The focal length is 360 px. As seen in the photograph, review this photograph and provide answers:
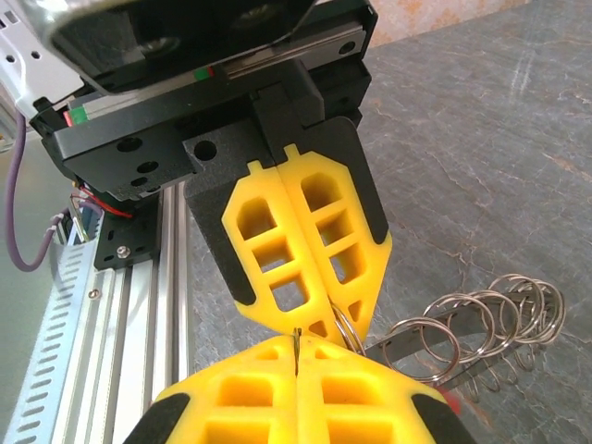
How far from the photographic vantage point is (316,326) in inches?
4.30

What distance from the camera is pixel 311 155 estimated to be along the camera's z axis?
0.353ft

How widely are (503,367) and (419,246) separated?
11.7 cm

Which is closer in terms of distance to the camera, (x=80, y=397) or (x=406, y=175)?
(x=80, y=397)

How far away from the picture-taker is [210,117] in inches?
4.20

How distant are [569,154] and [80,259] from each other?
0.536m

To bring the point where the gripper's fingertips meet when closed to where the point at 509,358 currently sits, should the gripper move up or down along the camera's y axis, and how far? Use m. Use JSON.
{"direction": "down", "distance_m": 0.063}

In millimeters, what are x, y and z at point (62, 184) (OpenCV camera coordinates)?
(-340, -49, 513)

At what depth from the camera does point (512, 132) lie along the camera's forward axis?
41.0 centimetres

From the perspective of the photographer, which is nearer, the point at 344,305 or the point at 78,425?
the point at 344,305

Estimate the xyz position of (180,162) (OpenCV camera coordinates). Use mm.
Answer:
(-39, -19, 118)

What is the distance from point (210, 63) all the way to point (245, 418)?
0.079 m

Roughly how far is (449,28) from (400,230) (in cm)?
47.1

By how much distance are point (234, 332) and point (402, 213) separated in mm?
195

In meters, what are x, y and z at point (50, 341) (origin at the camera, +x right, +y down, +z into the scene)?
(-0.232, 0.114, 0.333)

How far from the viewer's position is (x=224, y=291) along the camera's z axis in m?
0.334

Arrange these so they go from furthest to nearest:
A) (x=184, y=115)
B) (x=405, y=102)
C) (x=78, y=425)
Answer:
(x=405, y=102) → (x=78, y=425) → (x=184, y=115)

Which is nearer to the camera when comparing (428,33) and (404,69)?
(404,69)

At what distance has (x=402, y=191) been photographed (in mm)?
380

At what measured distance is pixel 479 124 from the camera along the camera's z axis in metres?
0.431

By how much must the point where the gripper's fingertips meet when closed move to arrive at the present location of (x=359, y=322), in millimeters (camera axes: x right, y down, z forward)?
(18, -3, 20)

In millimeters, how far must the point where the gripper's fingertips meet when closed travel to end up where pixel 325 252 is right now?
30

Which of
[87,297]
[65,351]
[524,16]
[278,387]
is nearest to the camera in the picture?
[278,387]

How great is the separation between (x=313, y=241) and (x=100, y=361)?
0.957 ft

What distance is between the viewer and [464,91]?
48.4 centimetres

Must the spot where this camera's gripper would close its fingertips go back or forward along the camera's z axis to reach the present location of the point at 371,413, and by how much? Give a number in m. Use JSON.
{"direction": "back", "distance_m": 0.035}

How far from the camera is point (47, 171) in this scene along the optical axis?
1.786ft
